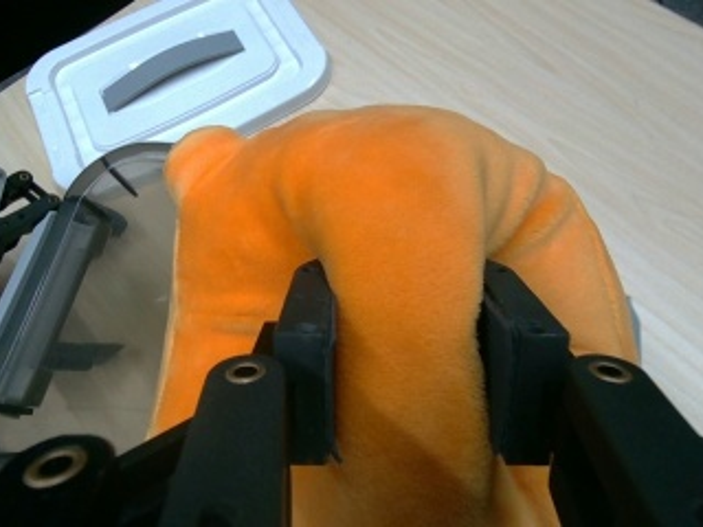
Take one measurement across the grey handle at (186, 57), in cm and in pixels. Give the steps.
Physical size ≈ 12.3 cm
Edge pixels: (104, 97), (235, 35)
Size in the image = √((235 - 104)² + (97 - 35)²) = 145 px
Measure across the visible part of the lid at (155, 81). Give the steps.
Physical size ≈ 24.2 cm
Edge pixels: (36, 117), (312, 35)
Size in the image = √((312 - 36)² + (117 - 35)²) = 288 px
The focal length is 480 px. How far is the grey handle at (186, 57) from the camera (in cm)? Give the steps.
Depth = focal length × physical size / size in the image = 480 × 12.3 / 145 = 40.7 cm
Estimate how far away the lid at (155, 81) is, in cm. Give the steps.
Depth = focal length × physical size / size in the image = 480 × 24.2 / 288 = 40.3 cm
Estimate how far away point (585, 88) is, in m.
0.38
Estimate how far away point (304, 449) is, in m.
0.08
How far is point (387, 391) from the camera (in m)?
0.08
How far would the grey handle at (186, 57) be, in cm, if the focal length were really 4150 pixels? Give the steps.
Depth = focal length × physical size / size in the image = 4150 × 12.3 / 145 = 352.0 cm
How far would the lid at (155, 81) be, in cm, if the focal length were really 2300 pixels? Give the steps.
Depth = focal length × physical size / size in the image = 2300 × 24.2 / 288 = 193.3 cm
